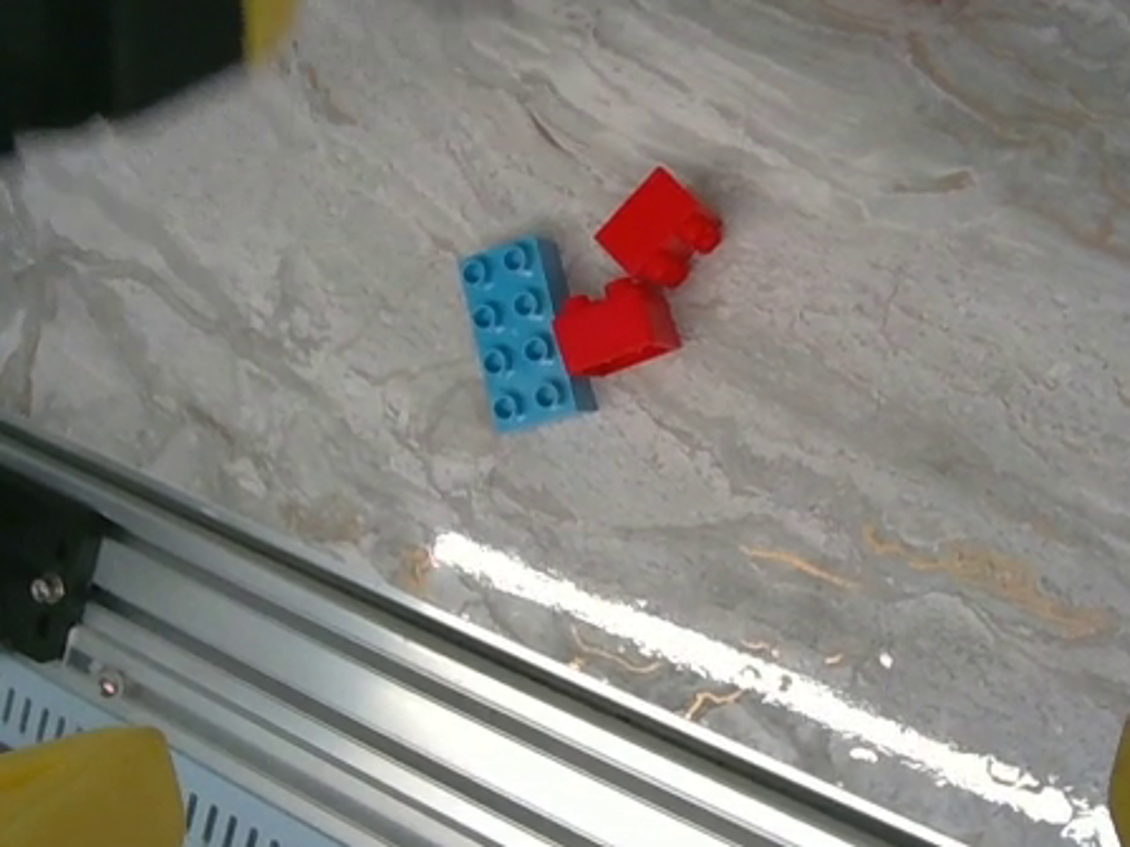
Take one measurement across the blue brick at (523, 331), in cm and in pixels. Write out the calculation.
True span ≈ 6.2 cm
Opposite edges: (502, 245), (546, 421)
Span in the image = √((546 - 502)² + (421 - 245)²) = 181 px
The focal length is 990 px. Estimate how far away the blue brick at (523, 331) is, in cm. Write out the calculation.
Depth = focal length · true span / span in the image = 990 · 6.2 / 181 = 33.9 cm
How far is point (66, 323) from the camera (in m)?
0.434
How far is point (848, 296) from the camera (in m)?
0.321
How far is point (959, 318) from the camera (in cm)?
31.0
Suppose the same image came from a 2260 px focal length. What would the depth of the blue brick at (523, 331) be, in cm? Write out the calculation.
Depth = focal length · true span / span in the image = 2260 · 6.2 / 181 = 77.4 cm
